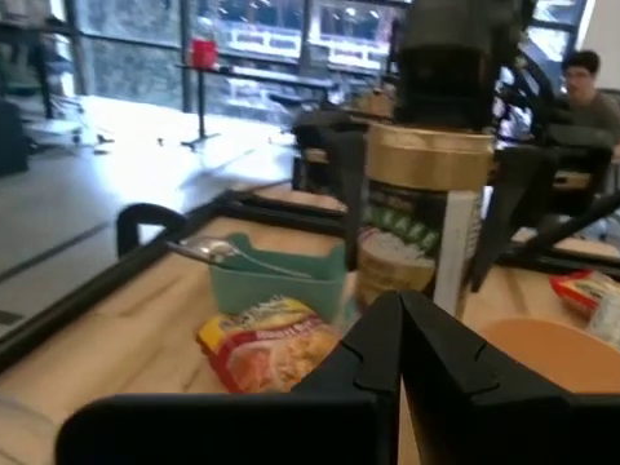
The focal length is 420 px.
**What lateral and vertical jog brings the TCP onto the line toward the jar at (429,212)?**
Needs 17 mm right and 3 mm up to point at the jar at (429,212).

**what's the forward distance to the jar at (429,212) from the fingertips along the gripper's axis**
About 79 mm along the axis.

